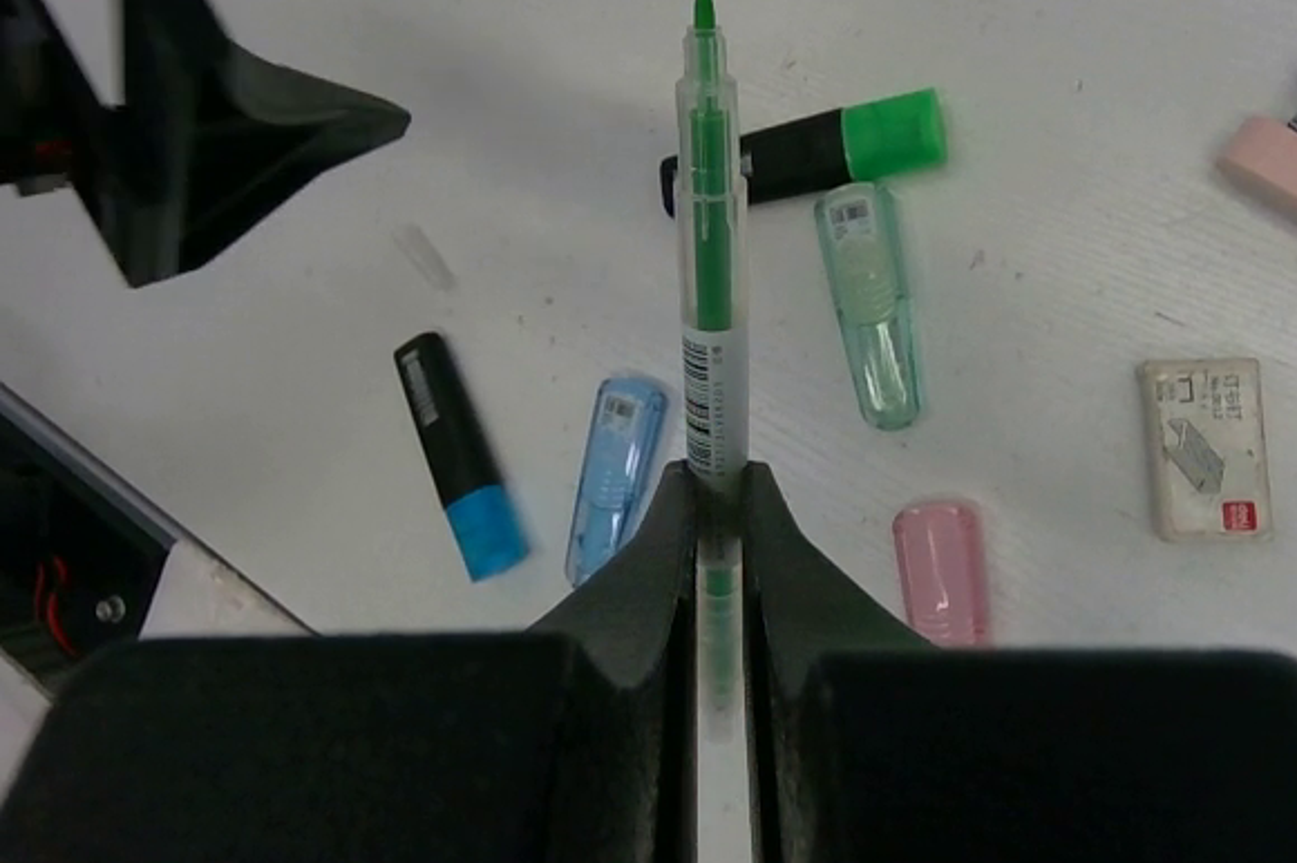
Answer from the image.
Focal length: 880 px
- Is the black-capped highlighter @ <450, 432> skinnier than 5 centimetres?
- Yes
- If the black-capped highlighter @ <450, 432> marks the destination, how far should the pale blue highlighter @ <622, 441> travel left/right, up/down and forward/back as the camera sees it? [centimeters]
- 7.4 centimetres left, 0.1 centimetres up and 2.8 centimetres forward
